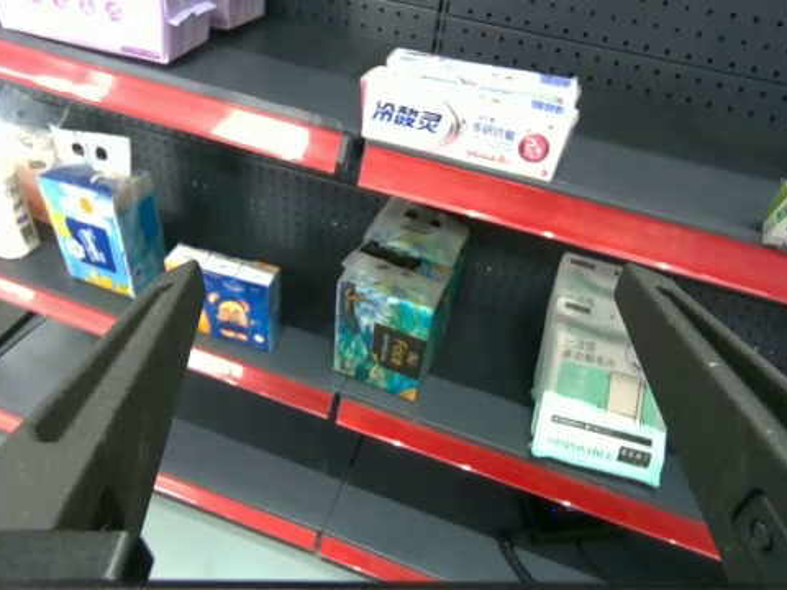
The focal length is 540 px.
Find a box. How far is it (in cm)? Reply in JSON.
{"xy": [150, 30], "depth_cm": 54.5}
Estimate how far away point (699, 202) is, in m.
0.500
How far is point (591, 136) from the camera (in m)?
0.589
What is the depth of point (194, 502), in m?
1.020
